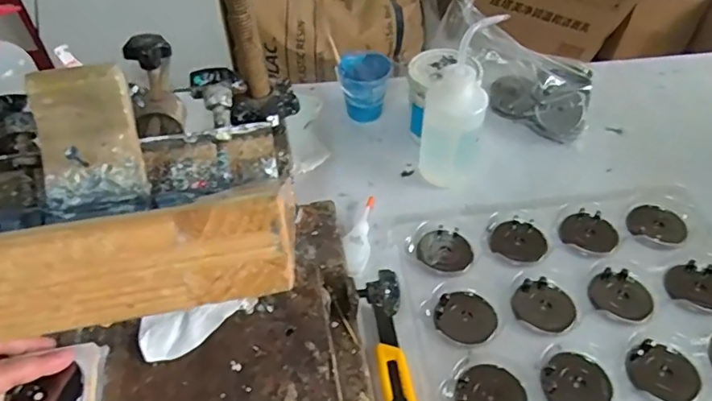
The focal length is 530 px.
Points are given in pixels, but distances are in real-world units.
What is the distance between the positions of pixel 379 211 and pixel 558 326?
0.683ft

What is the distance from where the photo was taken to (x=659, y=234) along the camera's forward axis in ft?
1.739

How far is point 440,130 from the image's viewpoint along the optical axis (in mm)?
556

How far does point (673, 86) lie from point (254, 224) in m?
0.755

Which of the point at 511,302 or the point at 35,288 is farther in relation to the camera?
the point at 511,302

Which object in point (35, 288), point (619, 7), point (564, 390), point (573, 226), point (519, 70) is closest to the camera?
point (35, 288)

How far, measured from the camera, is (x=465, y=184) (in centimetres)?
59.3

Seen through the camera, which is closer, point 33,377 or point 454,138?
point 33,377

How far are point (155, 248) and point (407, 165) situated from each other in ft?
1.665

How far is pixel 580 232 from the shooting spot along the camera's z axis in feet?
1.791

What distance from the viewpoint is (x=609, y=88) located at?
707 millimetres

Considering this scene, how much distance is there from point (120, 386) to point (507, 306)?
0.326 m

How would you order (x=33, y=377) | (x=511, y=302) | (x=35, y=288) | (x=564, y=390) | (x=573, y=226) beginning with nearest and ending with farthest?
(x=35, y=288) < (x=33, y=377) < (x=564, y=390) < (x=511, y=302) < (x=573, y=226)

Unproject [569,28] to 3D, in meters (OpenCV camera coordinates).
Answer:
(0.662, -0.533, 1.645)

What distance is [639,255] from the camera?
1.696 feet

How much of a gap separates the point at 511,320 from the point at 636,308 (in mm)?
115

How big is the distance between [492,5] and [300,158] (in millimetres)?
1206

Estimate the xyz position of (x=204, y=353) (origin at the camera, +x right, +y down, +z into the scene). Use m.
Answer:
(-0.109, 0.111, 0.385)

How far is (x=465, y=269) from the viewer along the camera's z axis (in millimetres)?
513

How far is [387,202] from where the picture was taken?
22.77 inches

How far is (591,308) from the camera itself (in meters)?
0.478

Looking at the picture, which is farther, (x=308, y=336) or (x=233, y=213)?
(x=308, y=336)

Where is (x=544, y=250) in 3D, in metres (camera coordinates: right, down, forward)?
(0.186, 0.049, 0.524)
